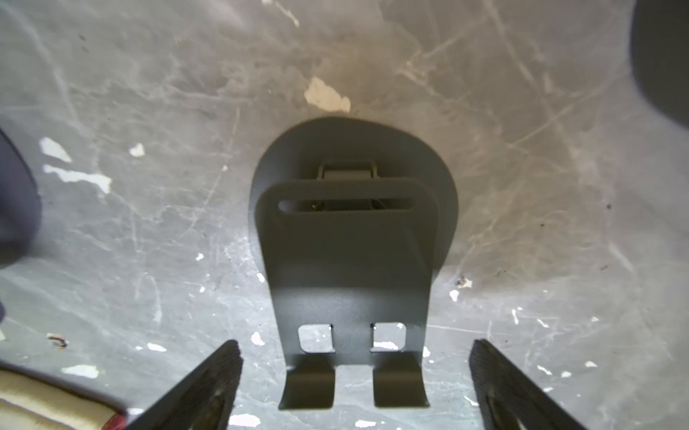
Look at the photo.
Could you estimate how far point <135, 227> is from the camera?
~10.0 cm.
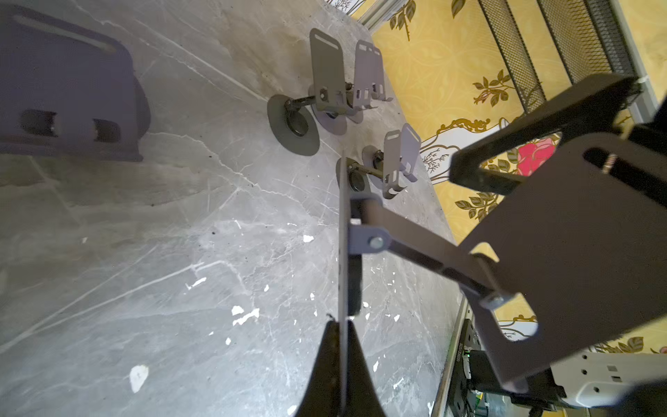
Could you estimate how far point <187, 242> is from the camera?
~18.2 cm.
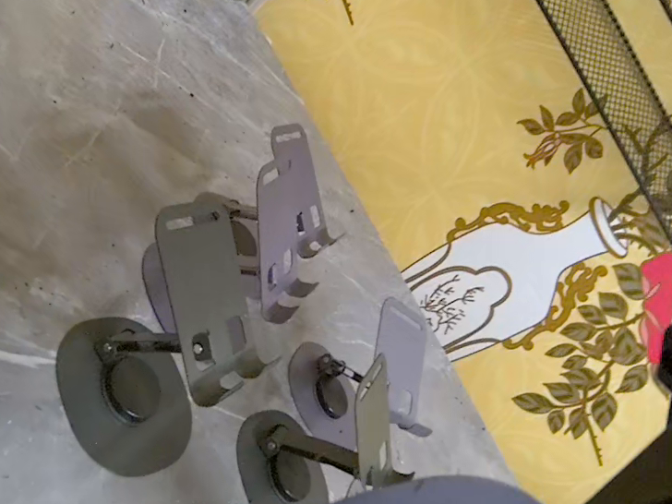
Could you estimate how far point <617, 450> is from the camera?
~74.1 cm.
